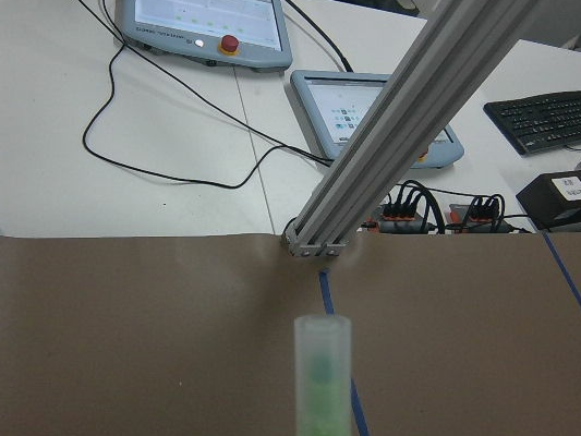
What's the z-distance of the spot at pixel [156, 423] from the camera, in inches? 17.1 in.
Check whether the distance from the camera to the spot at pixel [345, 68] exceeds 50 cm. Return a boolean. True
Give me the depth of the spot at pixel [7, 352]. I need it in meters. 0.423 m.
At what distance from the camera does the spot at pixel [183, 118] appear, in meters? 0.787 m.
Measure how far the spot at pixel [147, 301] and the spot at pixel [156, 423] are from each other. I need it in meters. 0.112 m.
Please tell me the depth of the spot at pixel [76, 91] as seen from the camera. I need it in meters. 0.742 m.
